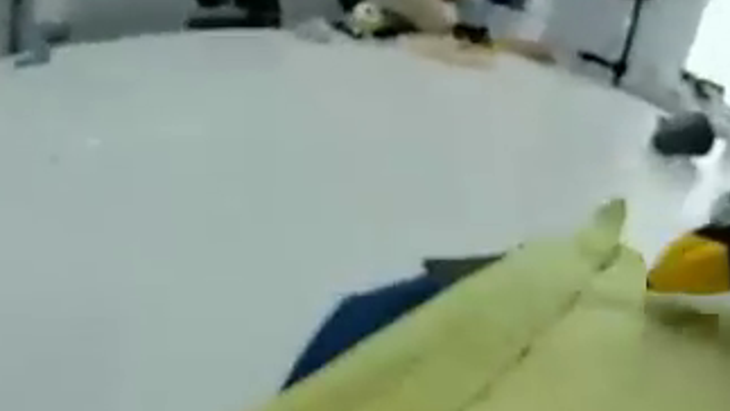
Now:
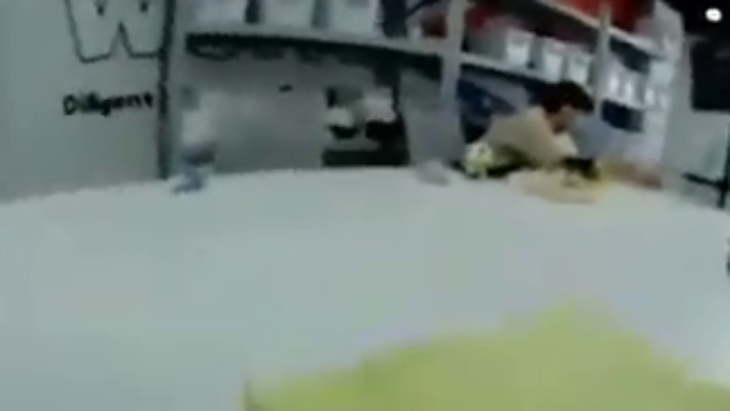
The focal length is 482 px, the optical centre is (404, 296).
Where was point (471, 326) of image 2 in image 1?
[402, 199]
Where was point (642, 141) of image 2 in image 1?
[522, 20]
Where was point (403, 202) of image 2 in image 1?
[280, 64]
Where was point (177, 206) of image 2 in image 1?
[19, 85]
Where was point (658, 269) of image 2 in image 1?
[587, 142]
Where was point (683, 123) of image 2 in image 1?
[576, 4]
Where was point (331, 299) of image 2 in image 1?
[205, 170]
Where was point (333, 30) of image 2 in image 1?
out of view
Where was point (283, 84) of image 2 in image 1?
out of view
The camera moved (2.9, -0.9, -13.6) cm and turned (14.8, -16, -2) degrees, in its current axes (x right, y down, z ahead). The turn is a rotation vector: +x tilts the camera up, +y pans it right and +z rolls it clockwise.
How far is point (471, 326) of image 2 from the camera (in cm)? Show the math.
Same point in image 1: (402, 199)
Lens distortion: small
Without the rotation = (402, 199) rotated by (-14.8, 16, 2) degrees = (541, 327)
Shift in x = 541 - 471 = 70 px
Pixels from centre = 541 - 404 = 137 px
Depth = (focal length * move right - pixels from centre * move ahead) / shift = (482 * 2.9 - 137 * (-13.6)) / 70 = (1397.8 - (-1863.2)) / 70 = 3261 / 70 = 46.6 cm
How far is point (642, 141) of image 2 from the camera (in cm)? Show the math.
Same point in image 1: (522, 20)
Lens distortion: too large to triangulate
Depth ~ 434.5 cm
